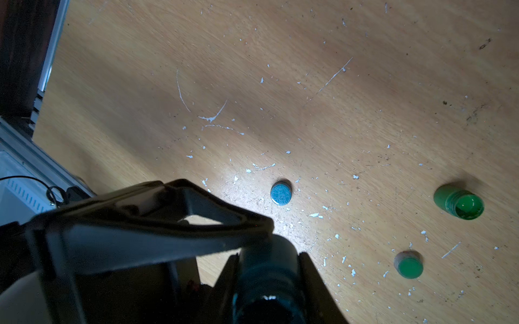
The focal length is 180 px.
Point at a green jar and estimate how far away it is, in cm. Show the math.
Location: (456, 200)
Opposite edges: (453, 215), (463, 189)
Size in pixels = √((463 - 453)² + (215 - 189)²) = 28 px
Real size ≈ 3.2 cm
Distance = focal length · real size / size in pixels = 180 · 3.2 / 28 = 20.6 cm
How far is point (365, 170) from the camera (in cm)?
26.0
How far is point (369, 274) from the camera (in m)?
0.281
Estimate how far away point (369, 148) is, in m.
0.255
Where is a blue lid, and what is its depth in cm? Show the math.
Location: (280, 191)
Opposite edges: (281, 181), (281, 205)
Size in pixels = 205 - 181 = 24 px
Real size ≈ 3.5 cm
Distance = focal length · real size / size in pixels = 180 · 3.5 / 24 = 26.2 cm
